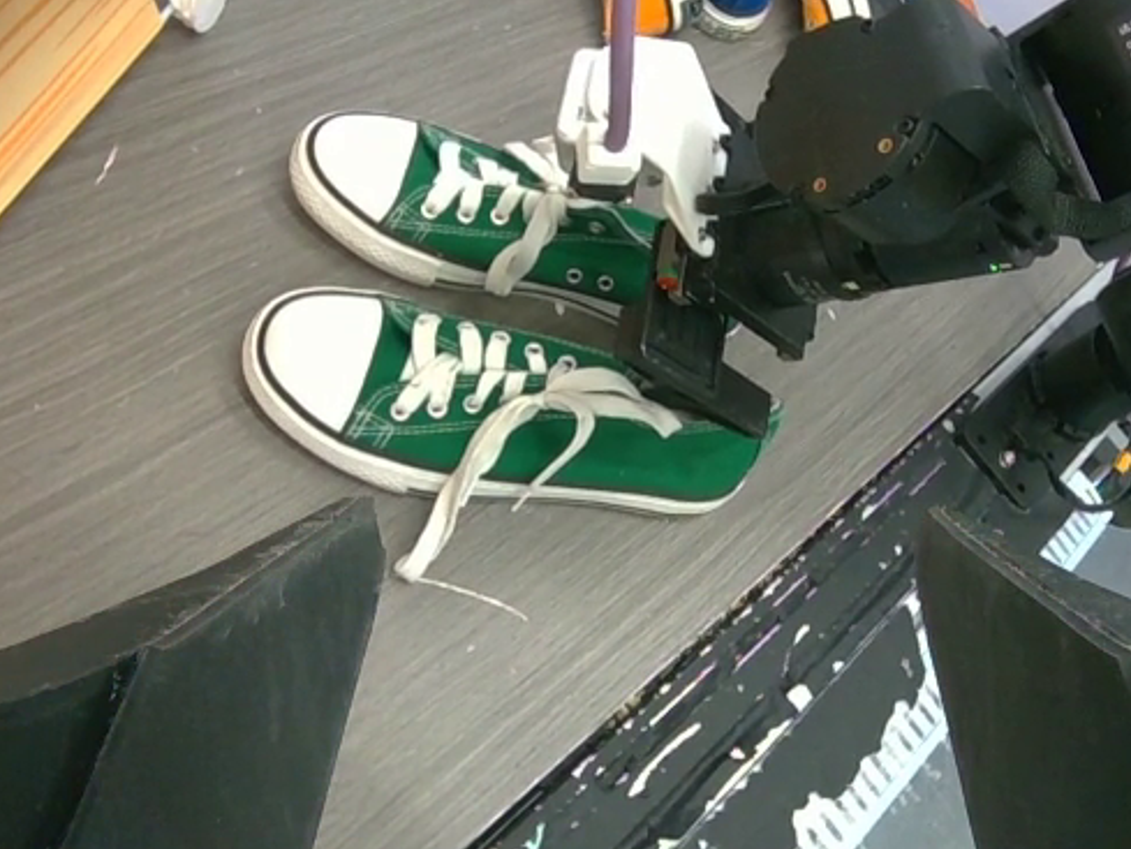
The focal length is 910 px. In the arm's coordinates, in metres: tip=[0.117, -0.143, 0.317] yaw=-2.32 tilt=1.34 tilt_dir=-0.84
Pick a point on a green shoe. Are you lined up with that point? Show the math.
Green shoe: pixel (435, 204)
Where the gripper would land if it went straight down: (405, 720)
Offset right in the picture ≈ -0.022 m (measured parallel to the ground, though from here the point appears right of the landing spot)
Offset up in the picture ≈ 0.247 m
Picture right, in the arm's axes = (cos(yaw), sin(yaw)) = (cos(-2.32), sin(-2.32)) = (-0.681, -0.732)
Picture up, in the arm's axes = (-sin(yaw), cos(yaw)) = (0.732, -0.681)
Move = offset right × picture right + offset up × picture up = -0.022 × (-0.681, -0.732) + 0.247 × (0.732, -0.681) = (0.196, -0.152) m
Target = tip + move = (0.117, -0.143) + (0.196, -0.152) = (0.313, -0.295) m
Length of the move = √(0.196² + (-0.152)²) = 0.248 m
Lined up (within 0.02 m)? 0.248 ≥ 0.02, so no
